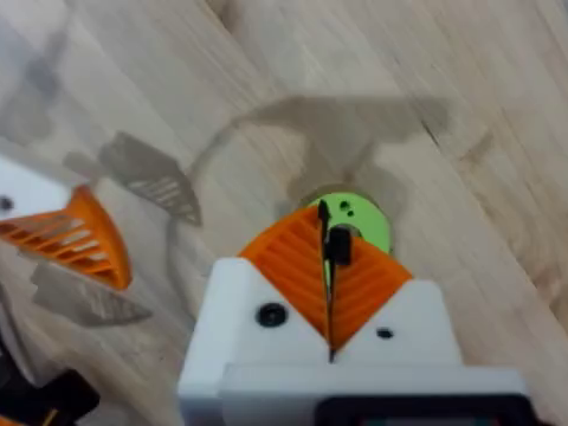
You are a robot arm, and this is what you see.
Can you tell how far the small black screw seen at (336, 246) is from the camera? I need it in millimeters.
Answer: About 175 mm
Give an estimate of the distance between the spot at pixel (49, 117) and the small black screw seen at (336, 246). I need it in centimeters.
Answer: About 31.9 cm
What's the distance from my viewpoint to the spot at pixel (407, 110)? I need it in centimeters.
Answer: About 37.8 cm
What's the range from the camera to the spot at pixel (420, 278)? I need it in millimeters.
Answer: About 414 mm
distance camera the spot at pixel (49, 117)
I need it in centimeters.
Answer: About 38.5 cm
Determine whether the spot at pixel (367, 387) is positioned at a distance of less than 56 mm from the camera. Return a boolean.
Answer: False
